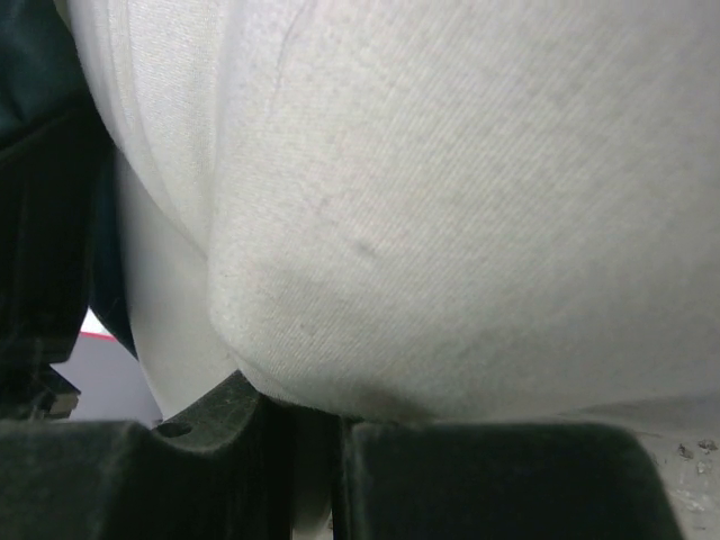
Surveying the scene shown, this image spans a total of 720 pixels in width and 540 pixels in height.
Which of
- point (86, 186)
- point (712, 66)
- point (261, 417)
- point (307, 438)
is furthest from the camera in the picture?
point (86, 186)

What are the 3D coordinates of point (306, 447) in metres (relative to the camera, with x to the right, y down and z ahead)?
(-0.012, 0.038, 0.104)

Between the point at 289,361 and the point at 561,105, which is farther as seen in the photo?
the point at 289,361

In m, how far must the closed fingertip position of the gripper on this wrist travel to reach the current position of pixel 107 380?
0.742

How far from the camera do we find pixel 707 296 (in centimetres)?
6.6

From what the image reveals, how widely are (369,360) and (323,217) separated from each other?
0.94 inches

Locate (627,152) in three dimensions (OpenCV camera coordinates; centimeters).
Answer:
(3.2, -1.4, 6.1)

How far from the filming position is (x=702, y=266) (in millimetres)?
64

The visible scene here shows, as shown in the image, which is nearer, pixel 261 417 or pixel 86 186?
pixel 261 417

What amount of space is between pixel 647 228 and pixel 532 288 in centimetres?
1.6

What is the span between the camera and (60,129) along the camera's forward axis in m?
0.138

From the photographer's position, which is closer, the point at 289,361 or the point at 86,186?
the point at 289,361

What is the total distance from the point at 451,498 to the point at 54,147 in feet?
0.503

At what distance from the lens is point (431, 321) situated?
0.236 ft

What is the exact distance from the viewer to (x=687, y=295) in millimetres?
66

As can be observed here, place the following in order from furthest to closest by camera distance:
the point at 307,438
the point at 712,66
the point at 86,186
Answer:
the point at 86,186, the point at 307,438, the point at 712,66

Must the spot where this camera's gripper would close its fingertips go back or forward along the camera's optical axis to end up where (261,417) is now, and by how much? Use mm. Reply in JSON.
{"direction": "back", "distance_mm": 69}

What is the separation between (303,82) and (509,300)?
4.2cm

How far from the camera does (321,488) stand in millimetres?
109

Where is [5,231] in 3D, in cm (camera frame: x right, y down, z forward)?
(-10.3, -1.1, 13.4)

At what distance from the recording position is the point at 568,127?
61 mm

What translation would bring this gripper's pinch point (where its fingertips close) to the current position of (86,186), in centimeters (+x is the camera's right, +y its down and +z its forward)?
(-7.3, -4.6, 0.1)

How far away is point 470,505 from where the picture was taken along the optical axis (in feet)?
0.100

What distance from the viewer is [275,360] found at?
8.4 centimetres

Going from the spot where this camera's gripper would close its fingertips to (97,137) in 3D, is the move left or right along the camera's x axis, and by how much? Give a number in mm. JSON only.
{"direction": "left", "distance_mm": 68}

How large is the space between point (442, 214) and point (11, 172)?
0.128 m
